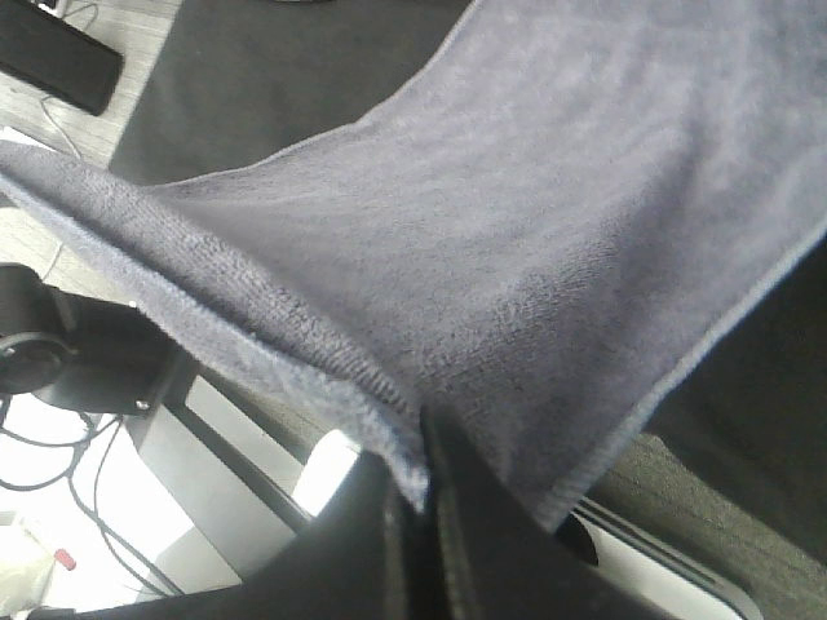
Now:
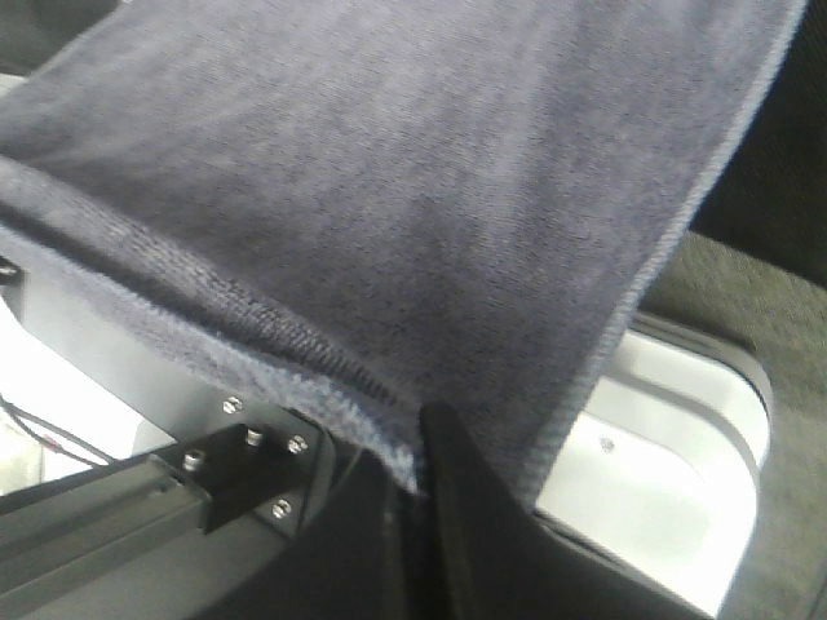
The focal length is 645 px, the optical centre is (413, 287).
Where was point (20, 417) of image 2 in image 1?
[108, 536]
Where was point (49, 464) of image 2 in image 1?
[123, 583]
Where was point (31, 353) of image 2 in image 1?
[138, 478]
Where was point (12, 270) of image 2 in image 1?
[146, 405]
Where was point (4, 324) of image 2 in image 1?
[120, 448]
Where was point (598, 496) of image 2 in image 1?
out of view
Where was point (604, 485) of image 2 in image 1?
out of view
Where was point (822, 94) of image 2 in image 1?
[826, 424]
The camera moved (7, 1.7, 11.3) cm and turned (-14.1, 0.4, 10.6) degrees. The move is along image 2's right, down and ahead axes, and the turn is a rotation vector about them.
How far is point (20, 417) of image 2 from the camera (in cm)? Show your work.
In image 1: (108, 536)
Lens distortion: small
Without the rotation = (108, 536) rotated by (14.1, -0.4, -10.6) degrees = (157, 415)
Shift in x = 157 − 20 = 137 px
Pixels from centre = 157 − 413 = -256 px
Depth = (focal length × move right − pixels from centre × move ahead) / shift = (645 × 7 − (-256) × 11.3) / 137 = (4515 − (-2892.8)) / 137 = 7407.8 / 137 = 54.1 cm
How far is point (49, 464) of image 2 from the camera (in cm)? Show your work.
In image 1: (123, 583)
Lens distortion: small
Without the rotation = (123, 583) rotated by (14.1, -0.4, -10.6) degrees = (183, 452)
Shift in x = 183 − 49 = 134 px
Pixels from centre = 183 − 413 = -230 px
Depth = (focal length × move right − pixels from centre × move ahead) / shift = (645 × 7 − (-230) × 11.3) / 134 = (4515 − (-2599)) / 134 = 7114 / 134 = 53.1 cm
